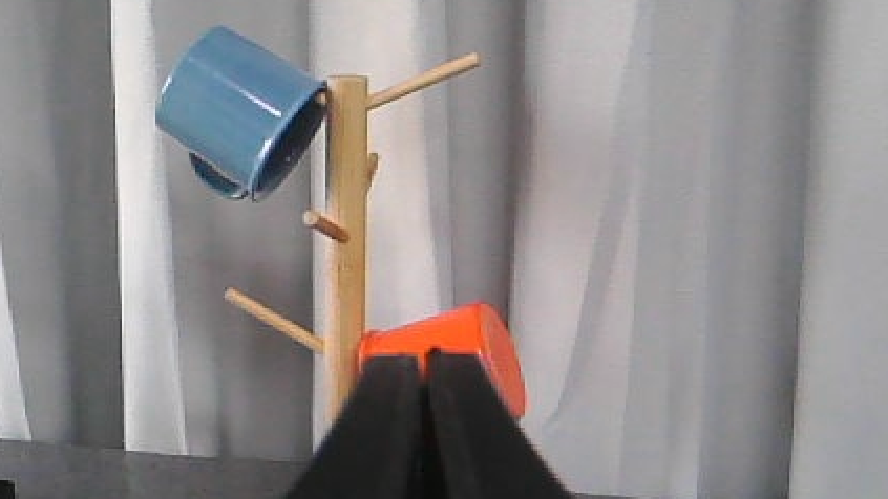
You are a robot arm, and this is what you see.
Of left or right, which half of the picture contains the blue mug? Left.
Which direction, left or right, would a camera pan that heads away from the blue mug? Right.
